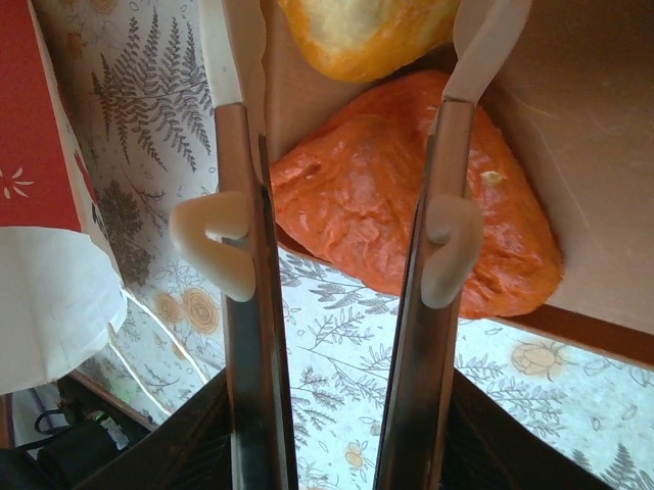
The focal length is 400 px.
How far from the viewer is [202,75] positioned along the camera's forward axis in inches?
9.48

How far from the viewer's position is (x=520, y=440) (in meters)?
0.06

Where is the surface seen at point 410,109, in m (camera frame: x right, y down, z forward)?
(0.031, -0.053, 0.152)

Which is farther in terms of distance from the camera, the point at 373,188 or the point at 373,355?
the point at 373,355

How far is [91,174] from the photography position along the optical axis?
13.03 inches

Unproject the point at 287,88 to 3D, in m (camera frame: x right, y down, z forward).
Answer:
(-0.021, -0.084, 0.207)

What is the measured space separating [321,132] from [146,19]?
160 mm

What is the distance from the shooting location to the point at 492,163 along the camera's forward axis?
0.15 m

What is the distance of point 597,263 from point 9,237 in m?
0.45

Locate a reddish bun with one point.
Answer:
(408, 214)

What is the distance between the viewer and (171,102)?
26.1 centimetres

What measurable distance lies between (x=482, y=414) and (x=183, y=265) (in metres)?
0.28

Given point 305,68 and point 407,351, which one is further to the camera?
point 305,68

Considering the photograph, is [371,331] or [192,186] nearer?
[371,331]

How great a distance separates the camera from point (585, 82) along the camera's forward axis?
0.14m

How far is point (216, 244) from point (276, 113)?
161 mm

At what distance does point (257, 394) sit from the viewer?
75 millimetres

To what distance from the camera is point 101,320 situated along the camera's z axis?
305mm
